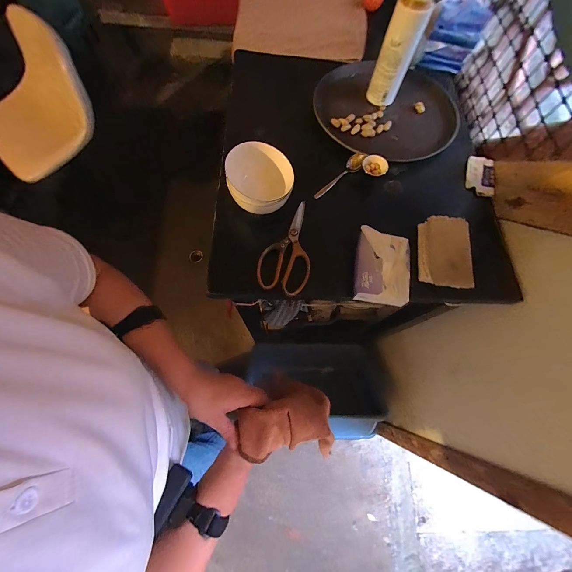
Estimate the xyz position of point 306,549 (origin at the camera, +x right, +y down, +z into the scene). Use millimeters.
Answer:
(92, 1170, 1142)

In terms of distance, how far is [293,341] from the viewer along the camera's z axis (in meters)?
1.24

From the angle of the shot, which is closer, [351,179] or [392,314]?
[351,179]

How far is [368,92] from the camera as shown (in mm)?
658

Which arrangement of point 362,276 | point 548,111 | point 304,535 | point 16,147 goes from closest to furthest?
point 362,276 < point 548,111 < point 16,147 < point 304,535

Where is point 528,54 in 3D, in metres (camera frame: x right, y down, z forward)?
(0.525, -0.501, 0.554)

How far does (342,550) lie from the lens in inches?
44.72

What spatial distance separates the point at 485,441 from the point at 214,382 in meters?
0.80

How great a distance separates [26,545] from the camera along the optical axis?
0.484 feet

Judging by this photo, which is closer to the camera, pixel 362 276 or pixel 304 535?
pixel 362 276

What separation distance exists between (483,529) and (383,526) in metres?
0.65

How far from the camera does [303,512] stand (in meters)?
1.18

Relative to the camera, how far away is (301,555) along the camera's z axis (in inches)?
44.67

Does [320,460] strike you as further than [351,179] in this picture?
Yes

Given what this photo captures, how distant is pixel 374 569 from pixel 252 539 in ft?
1.79

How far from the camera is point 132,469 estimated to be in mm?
217

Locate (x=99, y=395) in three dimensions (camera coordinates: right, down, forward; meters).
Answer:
(-0.152, 0.090, 0.210)

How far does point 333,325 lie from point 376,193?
72.7cm

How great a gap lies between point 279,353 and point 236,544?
83.7 cm

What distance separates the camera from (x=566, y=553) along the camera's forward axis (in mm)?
1335

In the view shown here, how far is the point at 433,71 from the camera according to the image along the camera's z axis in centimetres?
74.0

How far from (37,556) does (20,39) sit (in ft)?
5.43

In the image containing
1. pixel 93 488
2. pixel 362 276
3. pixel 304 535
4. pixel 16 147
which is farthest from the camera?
pixel 304 535
